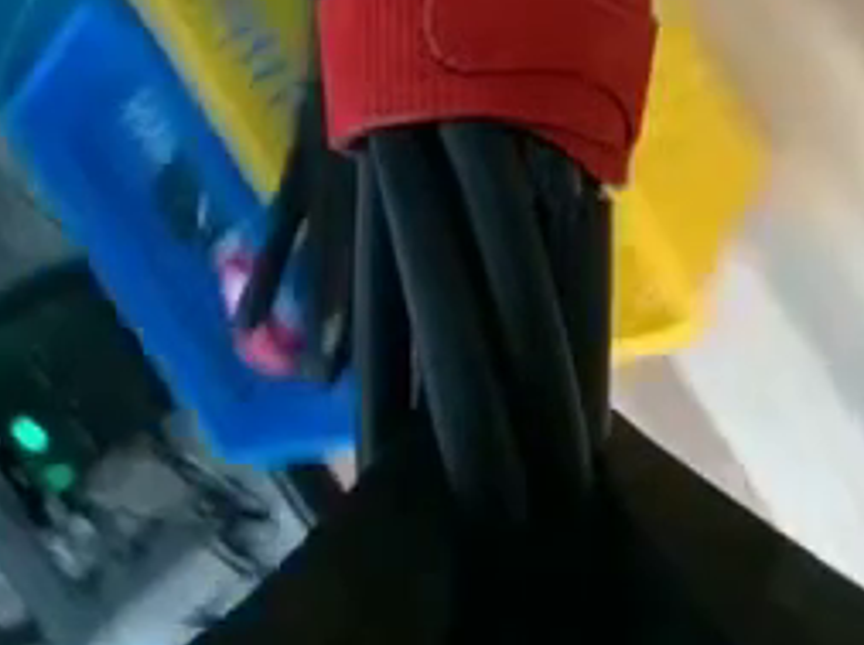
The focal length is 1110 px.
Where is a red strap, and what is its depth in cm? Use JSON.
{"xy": [479, 52], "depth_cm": 8.5}
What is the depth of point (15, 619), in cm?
284.8
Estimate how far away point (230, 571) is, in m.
3.189
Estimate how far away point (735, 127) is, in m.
0.239
